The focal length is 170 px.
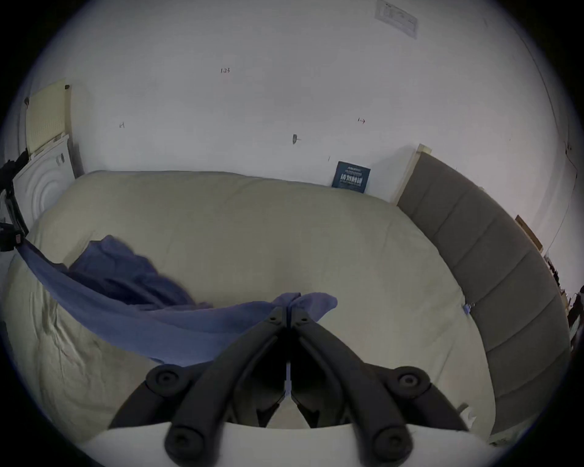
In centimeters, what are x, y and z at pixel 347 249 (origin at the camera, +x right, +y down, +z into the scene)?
(14.9, 4.3, 44.8)

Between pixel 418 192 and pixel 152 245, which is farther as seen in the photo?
pixel 418 192

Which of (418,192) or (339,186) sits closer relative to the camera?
(418,192)

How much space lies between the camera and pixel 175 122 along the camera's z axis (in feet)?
1.88

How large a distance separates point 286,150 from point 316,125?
6.69 inches

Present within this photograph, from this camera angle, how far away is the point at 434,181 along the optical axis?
53.5 cm

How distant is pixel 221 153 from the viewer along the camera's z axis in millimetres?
700

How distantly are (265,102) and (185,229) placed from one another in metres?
0.57

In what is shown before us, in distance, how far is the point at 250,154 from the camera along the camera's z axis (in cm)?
71.5

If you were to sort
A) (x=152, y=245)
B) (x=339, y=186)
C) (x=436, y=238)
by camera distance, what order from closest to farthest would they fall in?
(x=152, y=245) < (x=436, y=238) < (x=339, y=186)

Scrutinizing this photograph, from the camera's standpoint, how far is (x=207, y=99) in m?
0.53

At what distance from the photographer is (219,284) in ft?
1.02

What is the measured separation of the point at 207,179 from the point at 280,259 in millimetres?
505

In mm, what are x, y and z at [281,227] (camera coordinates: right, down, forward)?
(-29, -17, 479)

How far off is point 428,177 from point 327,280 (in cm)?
64.8

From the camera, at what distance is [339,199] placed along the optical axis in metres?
0.68

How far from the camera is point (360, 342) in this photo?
262 mm

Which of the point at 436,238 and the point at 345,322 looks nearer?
the point at 345,322

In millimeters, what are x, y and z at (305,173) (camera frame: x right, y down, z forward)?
(63, -282, 787)

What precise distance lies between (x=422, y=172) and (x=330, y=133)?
45.1cm

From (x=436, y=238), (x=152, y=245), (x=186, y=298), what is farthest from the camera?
(x=436, y=238)

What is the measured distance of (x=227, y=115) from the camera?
594 millimetres

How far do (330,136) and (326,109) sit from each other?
124 mm
